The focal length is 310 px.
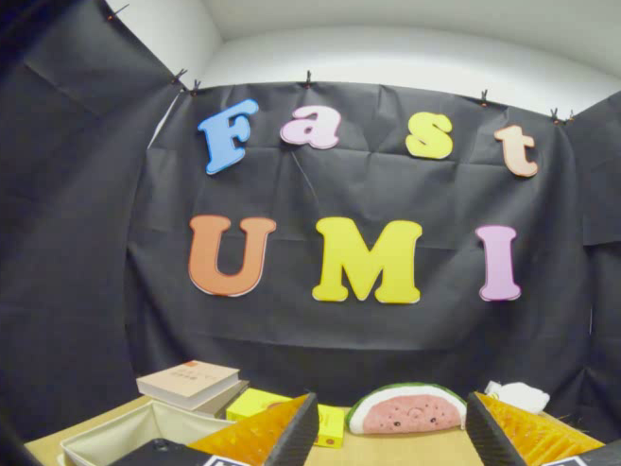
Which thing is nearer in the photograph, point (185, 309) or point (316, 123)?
point (185, 309)

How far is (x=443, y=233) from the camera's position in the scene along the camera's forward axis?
0.985 metres

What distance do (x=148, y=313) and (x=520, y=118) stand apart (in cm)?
190.1

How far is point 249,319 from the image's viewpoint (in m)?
0.981

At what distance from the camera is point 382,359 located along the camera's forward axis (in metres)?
0.868

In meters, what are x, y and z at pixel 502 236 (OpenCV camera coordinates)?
(0.678, 0.004, 0.938)

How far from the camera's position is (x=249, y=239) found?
3.541 feet

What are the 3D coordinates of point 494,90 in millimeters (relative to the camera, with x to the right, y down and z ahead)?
(885, -918, 1234)

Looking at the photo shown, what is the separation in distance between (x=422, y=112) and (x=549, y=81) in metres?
1.034

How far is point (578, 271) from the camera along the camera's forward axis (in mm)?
813

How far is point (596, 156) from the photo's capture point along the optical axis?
846 mm

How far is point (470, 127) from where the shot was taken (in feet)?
3.708

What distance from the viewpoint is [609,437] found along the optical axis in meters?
0.385

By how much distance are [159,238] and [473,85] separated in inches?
65.54

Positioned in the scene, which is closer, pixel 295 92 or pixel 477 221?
pixel 477 221

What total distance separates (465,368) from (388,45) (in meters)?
1.892

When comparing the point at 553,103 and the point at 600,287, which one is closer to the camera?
the point at 600,287

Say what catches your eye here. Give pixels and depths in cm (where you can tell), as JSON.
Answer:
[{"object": "storage box", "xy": [115, 445]}, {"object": "yellow box", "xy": [331, 424], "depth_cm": 55.9}, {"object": "watermelon-slice cushion", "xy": [408, 409], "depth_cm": 54.6}]
